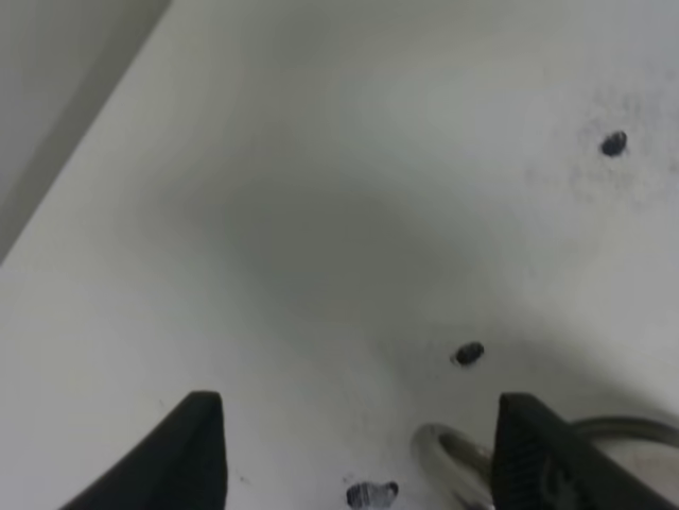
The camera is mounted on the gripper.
The spot at pixel (x=569, y=363) nearer to the lens than the spot at pixel (x=87, y=237)?
Yes
How much is the distance from the spot at pixel (x=428, y=204) to the spot at pixel (x=447, y=134)?
About 28 mm
What's the range from the camera to the spot at pixel (x=199, y=273)?
About 275 mm
Camera-to-spot at pixel (x=428, y=204) range?
About 249 mm
How much distance separates the camera from the spot at pixel (x=500, y=379)?
About 234 mm
